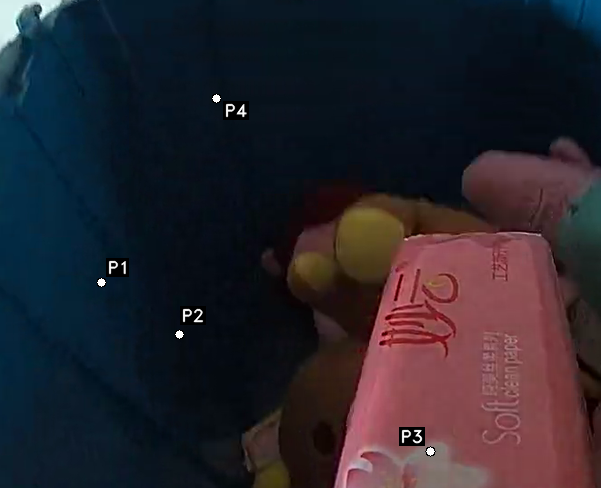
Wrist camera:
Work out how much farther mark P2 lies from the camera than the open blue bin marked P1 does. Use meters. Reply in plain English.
Depth difference is 0.076 meters.
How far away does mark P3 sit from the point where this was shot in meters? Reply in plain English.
Somewhere near 0.089 meters.
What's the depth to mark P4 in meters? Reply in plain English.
Close to 0.404 meters.
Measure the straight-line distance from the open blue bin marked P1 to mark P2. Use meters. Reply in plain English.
The distance is about 0.088 meters.
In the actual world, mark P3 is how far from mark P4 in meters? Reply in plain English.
Best guess: 0.357 meters.
